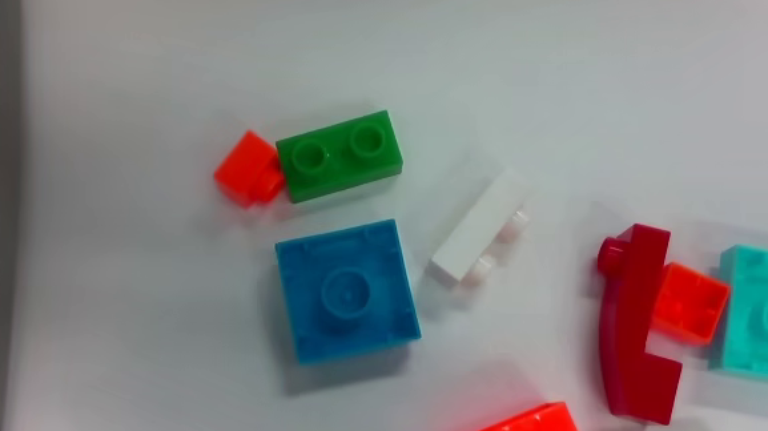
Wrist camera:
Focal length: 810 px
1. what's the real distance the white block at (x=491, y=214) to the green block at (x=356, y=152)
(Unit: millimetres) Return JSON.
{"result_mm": 39}
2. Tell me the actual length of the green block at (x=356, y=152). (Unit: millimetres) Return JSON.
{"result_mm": 31}
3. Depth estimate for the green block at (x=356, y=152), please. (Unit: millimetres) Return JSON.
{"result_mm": 214}
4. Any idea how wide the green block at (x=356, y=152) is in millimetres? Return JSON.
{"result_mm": 17}
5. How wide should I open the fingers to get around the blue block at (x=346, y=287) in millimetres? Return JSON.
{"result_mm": 32}
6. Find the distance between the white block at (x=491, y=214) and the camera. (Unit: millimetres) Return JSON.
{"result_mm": 208}
